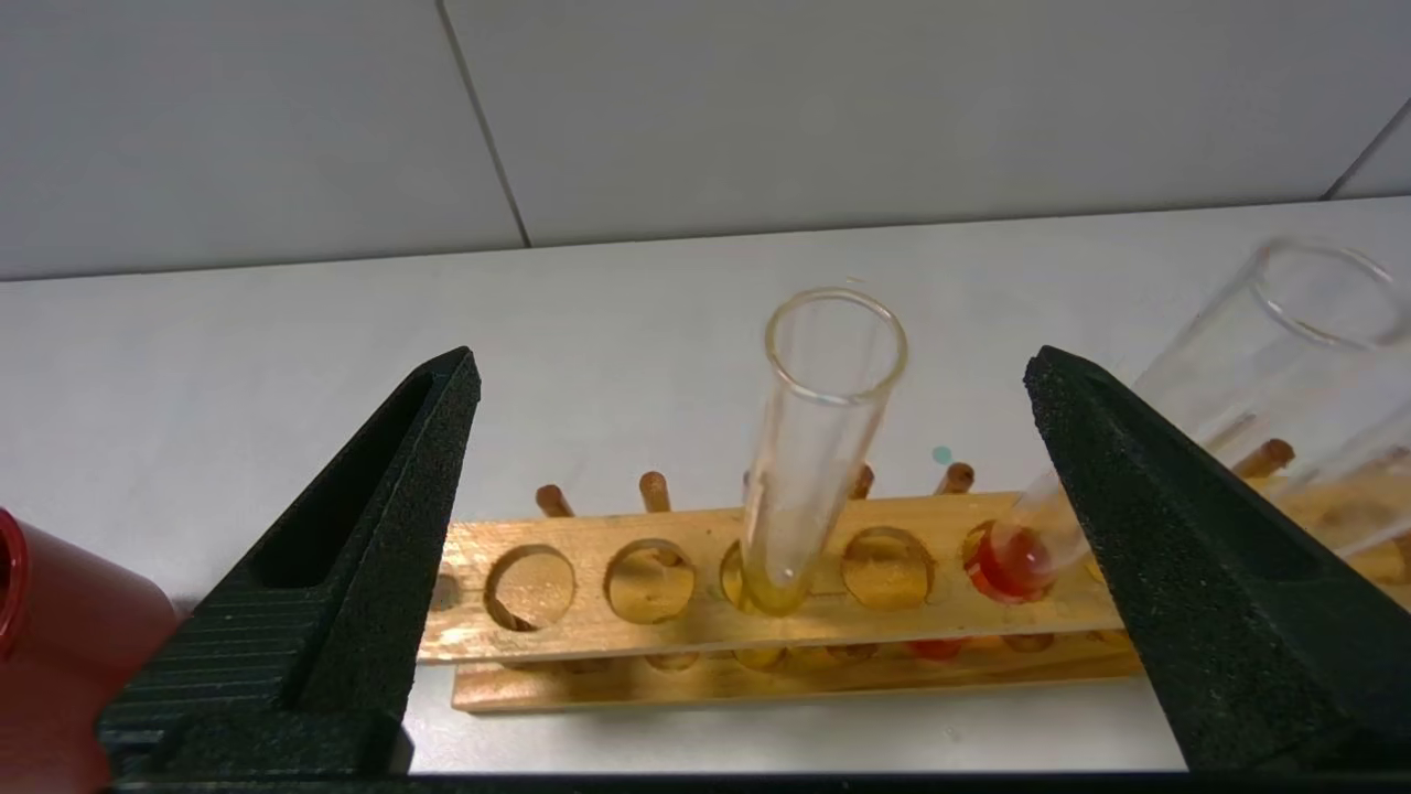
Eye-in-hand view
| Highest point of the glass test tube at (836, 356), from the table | 7.5 inches |
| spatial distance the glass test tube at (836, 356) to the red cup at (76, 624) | 9.0 inches |
